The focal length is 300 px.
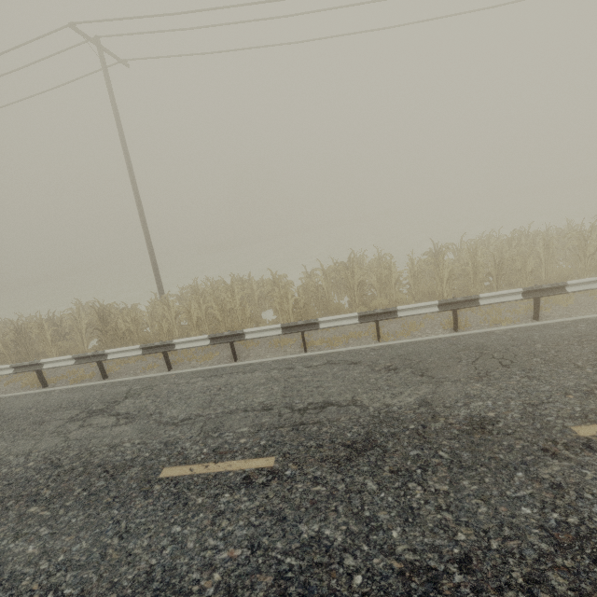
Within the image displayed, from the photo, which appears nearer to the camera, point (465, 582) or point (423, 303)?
point (465, 582)

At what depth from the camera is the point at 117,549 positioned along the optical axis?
11.5 ft

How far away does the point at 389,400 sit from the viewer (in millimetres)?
5258

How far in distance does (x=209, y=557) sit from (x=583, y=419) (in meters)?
5.12

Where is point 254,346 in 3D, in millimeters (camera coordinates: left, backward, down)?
(1393, -9383, 1510)

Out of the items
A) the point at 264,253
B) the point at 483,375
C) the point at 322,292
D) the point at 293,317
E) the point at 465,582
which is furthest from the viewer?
the point at 264,253

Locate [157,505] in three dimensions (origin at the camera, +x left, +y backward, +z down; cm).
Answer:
(190, -401, 278)

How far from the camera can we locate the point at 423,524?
3.19 metres

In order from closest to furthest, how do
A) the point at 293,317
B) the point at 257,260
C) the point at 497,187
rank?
1. the point at 293,317
2. the point at 257,260
3. the point at 497,187

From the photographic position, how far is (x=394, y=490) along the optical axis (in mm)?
3619

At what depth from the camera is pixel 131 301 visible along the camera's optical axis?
80.1 ft

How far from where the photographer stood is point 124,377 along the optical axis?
8.76 metres

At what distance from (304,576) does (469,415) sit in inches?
125

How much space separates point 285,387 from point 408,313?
143 inches

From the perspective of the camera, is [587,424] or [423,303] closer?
[587,424]

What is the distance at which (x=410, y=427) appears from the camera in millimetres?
4543

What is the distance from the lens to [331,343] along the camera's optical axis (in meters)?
8.41

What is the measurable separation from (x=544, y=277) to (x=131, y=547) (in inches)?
500

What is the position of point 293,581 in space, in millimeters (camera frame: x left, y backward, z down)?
(50, -2908, 2758)

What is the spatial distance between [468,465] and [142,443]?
5.19 meters
